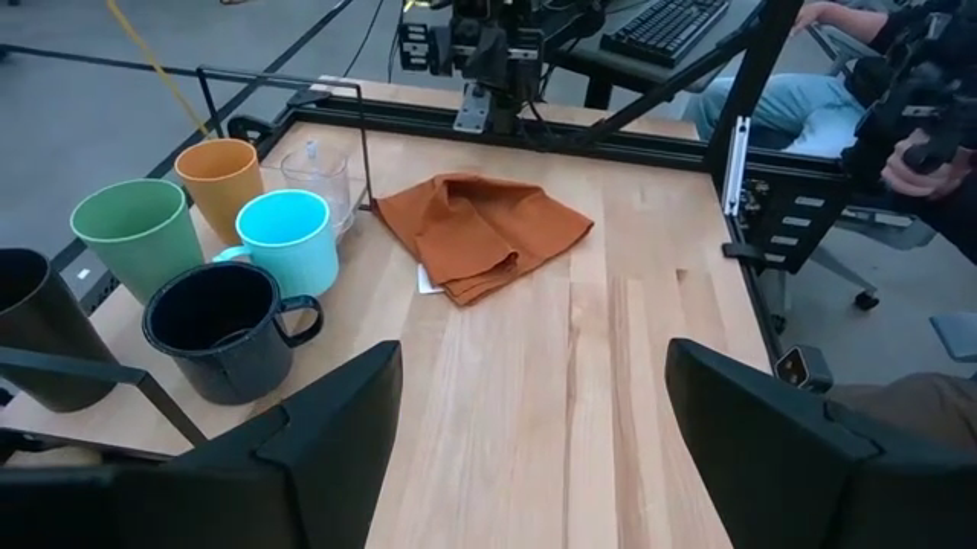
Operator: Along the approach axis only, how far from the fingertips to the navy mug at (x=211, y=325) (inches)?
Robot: 12.3 inches.
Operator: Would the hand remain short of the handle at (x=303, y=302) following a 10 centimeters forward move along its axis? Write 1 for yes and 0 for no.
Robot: 1
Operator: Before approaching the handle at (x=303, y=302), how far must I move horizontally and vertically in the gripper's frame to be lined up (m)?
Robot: 0.178 meters to the left, then 0.113 meters down.
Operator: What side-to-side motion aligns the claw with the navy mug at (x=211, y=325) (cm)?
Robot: 26.9 centimeters to the left.
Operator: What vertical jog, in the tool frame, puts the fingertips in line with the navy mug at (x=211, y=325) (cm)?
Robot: 13.9 centimeters down.
